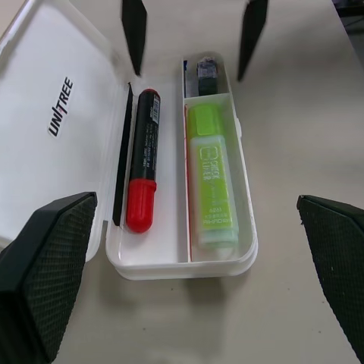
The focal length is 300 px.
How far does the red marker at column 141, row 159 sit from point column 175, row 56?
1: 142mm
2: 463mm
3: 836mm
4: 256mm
1: 142mm
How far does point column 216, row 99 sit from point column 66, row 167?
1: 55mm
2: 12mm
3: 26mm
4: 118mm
4: 118mm
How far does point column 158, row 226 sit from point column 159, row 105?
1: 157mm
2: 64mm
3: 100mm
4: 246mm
3: 100mm
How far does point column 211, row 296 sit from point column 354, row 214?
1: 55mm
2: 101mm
2: 101mm
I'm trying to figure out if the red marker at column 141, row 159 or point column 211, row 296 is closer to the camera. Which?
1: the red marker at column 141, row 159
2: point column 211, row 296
2: point column 211, row 296
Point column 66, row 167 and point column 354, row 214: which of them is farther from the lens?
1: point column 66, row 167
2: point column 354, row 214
1: point column 66, row 167
